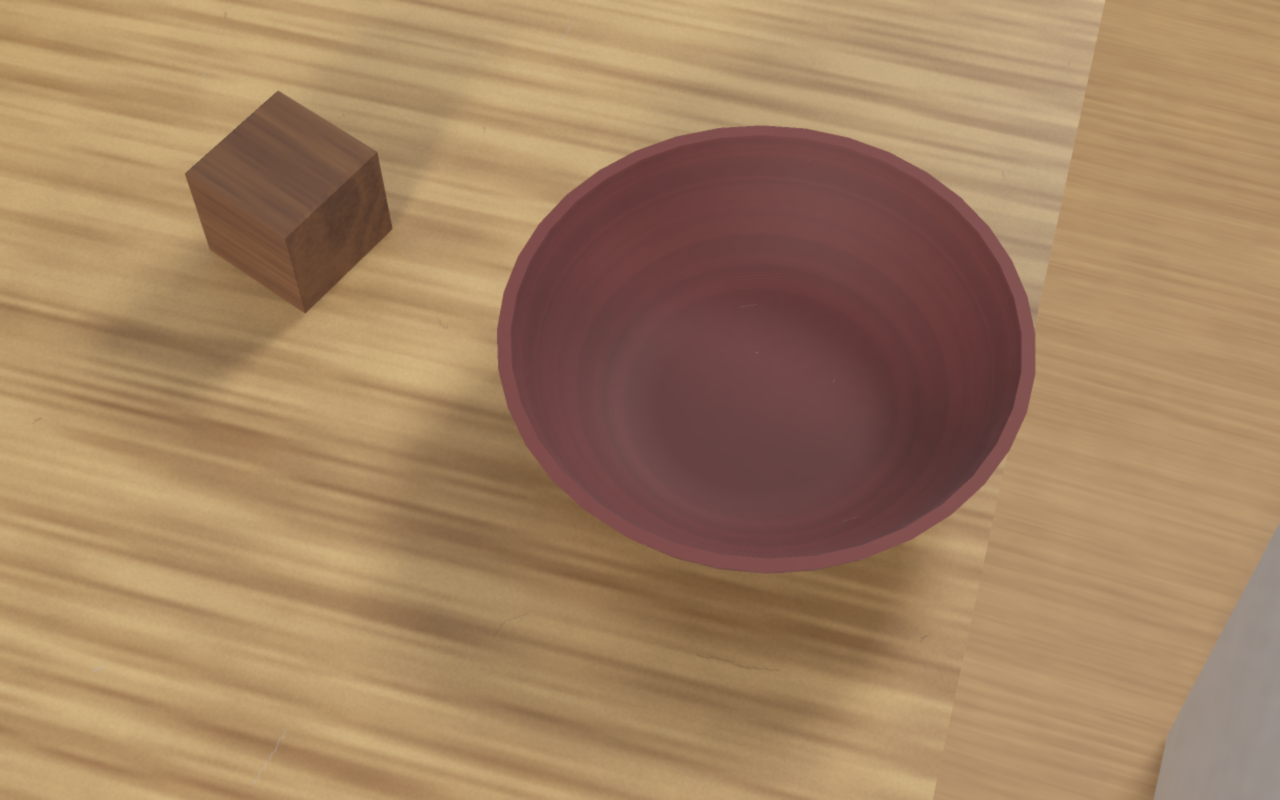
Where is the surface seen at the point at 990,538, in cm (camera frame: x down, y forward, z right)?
(9.3, 133.2, 23.5)

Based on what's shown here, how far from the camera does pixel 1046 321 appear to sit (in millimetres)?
1426

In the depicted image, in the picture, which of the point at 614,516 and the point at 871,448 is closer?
the point at 614,516

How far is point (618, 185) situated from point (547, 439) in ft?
0.224

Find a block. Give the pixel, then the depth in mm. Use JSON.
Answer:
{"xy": [291, 200], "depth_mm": 454}

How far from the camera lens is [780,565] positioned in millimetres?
402

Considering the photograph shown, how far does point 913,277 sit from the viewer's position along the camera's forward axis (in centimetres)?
46.1

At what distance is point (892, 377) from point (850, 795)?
3.98 inches

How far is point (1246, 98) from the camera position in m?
1.535

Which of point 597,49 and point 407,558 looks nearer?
point 407,558

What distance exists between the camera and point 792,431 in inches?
17.77

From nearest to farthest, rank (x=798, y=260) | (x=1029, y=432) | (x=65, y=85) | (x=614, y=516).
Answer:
1. (x=614, y=516)
2. (x=798, y=260)
3. (x=65, y=85)
4. (x=1029, y=432)

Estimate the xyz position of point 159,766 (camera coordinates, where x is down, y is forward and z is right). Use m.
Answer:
(0.077, 0.415, -0.100)

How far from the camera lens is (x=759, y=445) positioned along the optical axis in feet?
1.475

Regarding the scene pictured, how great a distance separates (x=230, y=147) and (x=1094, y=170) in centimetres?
113.1

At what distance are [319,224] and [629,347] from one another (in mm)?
77

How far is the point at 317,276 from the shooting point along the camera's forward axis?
1.543ft

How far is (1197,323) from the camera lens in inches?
56.02
